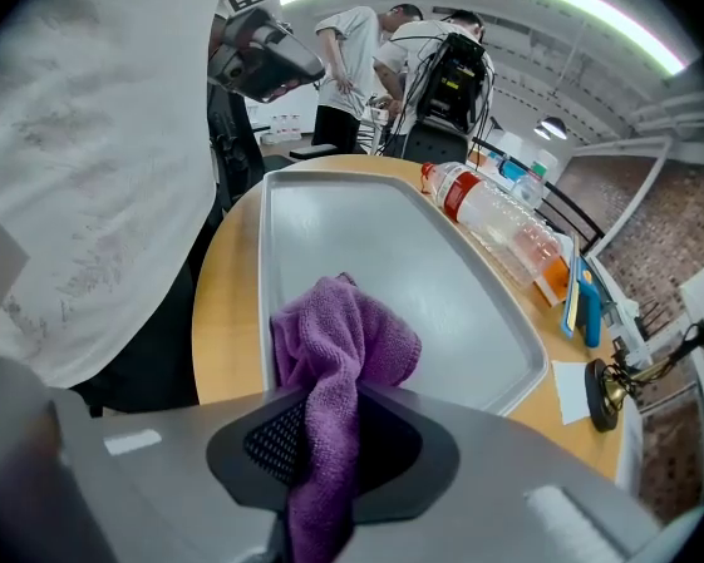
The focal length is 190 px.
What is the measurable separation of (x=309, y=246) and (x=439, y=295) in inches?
5.81

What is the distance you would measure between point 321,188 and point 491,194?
0.287 m

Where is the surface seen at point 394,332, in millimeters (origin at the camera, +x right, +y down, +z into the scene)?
(26, 31, 112)

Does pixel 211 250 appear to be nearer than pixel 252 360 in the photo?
No

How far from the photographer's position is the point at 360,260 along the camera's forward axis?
0.198 meters

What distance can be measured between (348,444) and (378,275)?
147 millimetres

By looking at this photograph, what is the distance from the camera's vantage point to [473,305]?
7.58 inches

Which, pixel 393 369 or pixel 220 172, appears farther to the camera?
pixel 220 172

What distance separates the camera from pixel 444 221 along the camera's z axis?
27.2 centimetres

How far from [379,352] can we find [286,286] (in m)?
0.097

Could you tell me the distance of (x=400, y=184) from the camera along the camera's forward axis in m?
0.347

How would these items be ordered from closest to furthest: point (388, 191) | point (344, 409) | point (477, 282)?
point (344, 409) < point (477, 282) < point (388, 191)

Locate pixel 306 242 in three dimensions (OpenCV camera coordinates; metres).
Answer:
(-0.048, -0.042, 0.199)

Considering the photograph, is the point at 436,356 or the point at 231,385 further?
the point at 436,356

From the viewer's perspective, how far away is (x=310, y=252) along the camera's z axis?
0.624 ft

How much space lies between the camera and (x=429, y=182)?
37.5 centimetres

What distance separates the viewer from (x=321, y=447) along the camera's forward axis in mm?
70

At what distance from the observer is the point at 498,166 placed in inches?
44.38

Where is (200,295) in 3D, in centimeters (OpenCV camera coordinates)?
(-13.8, 1.1, 14.3)

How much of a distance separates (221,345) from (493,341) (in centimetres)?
25.2

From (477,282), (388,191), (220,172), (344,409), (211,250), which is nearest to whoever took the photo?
(344,409)

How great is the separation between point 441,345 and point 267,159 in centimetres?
123.8

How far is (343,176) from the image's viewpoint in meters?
0.316
